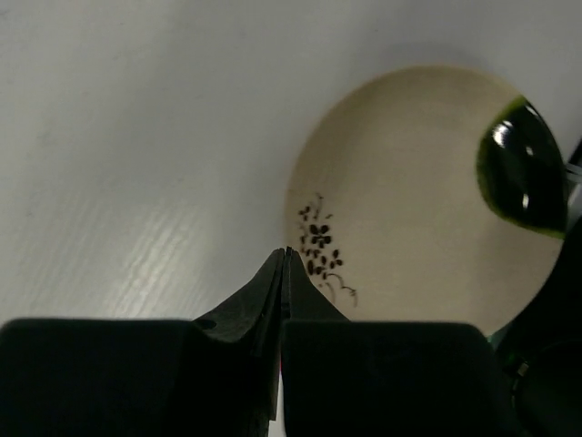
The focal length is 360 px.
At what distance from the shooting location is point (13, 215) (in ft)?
0.601

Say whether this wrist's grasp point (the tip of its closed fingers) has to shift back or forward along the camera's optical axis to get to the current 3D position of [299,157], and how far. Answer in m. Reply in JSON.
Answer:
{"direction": "forward", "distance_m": 0.035}

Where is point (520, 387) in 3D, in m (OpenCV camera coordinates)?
(0.124, 0.095, 0.197)

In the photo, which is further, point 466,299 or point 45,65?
point 466,299

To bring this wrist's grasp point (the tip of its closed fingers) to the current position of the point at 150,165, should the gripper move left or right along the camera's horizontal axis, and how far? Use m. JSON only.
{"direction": "left", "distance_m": 0.072}

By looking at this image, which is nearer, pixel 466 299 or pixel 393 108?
pixel 393 108

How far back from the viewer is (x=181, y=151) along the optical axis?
0.185m

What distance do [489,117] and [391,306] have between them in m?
0.117

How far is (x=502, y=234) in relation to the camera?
203mm

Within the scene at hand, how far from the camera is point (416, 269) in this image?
203 mm

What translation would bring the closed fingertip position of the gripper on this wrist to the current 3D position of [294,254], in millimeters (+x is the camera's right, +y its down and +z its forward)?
(4, -4, -11)

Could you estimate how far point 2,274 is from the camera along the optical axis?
187mm

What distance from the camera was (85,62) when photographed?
176 mm

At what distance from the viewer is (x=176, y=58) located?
0.586 ft

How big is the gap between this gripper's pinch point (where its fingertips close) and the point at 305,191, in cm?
5.1

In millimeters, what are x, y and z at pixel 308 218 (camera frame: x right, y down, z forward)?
(6, 1, 191)

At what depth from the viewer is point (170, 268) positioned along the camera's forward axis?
0.633ft

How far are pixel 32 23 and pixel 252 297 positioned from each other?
18.1 centimetres

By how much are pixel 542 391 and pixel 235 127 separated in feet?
0.693

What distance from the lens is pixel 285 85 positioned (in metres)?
0.184

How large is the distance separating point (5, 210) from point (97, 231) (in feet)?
0.155

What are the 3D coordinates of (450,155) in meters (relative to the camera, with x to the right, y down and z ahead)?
(0.084, -0.034, 0.195)

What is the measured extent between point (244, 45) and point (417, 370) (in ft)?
0.602

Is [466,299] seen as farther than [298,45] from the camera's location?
Yes

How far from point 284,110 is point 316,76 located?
24 mm
